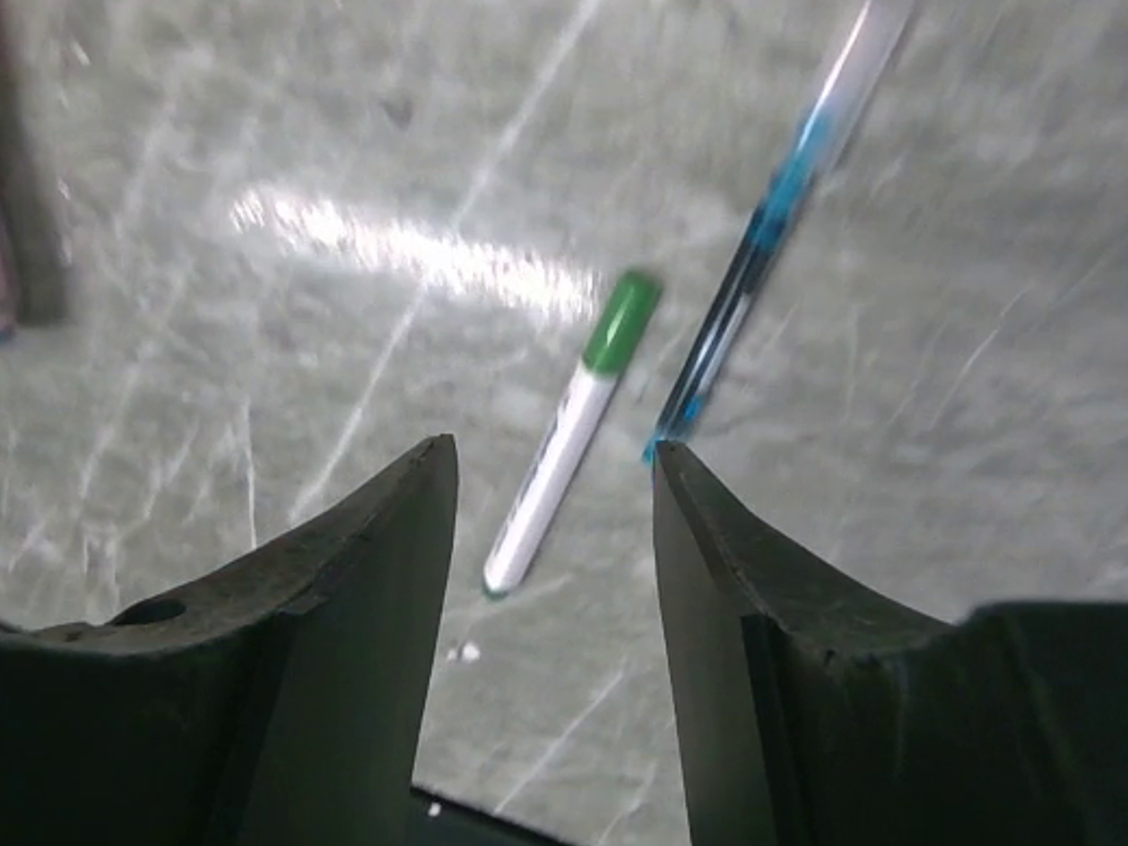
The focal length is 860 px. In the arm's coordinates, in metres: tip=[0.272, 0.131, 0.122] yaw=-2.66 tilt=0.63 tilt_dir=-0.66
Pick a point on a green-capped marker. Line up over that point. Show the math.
Green-capped marker: pixel (634, 300)
Where the gripper would land: (675, 305)
Offset right in the picture: about -0.011 m
Offset up in the picture: about 0.002 m
Picture right, in the arm's axes = (cos(yaw), sin(yaw)) = (cos(-2.66), sin(-2.66)) = (-0.886, -0.463)
Picture up, in the arm's axes = (-sin(yaw), cos(yaw)) = (0.463, -0.886)
Move = offset right * picture right + offset up * picture up = -0.011 * (-0.886, -0.463) + 0.002 * (0.463, -0.886) = (0.011, 0.003) m
New position = tip + move = (0.272, 0.131) + (0.011, 0.003) = (0.283, 0.134) m
Distance to move = sqrt(0.011^2 + 0.003^2) = 0.011 m
Lined up to begin with (within 0.02 m)? 0.011 < 0.02, so yes
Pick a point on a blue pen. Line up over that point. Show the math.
Blue pen: pixel (860, 61)
Where the gripper would land: (675, 305)
Offset right in the picture: about 0.046 m
Offset up in the picture: about 0.069 m
Picture right, in the arm's axes = (cos(yaw), sin(yaw)) = (cos(-2.66), sin(-2.66)) = (-0.886, -0.463)
Picture up, in the arm's axes = (-sin(yaw), cos(yaw)) = (0.463, -0.886)
Move = offset right * picture right + offset up * picture up = 0.046 * (-0.886, -0.463) + 0.069 * (0.463, -0.886) = (-0.009, -0.082) m
New position = tip + move = (0.272, 0.131) + (-0.009, -0.082) = (0.263, 0.049) m
Distance to move = sqrt((-0.009)^2 + (-0.082)^2) = 0.082 m
Lined up to begin with (within 0.02 m)? 0.082 >= 0.02, so no
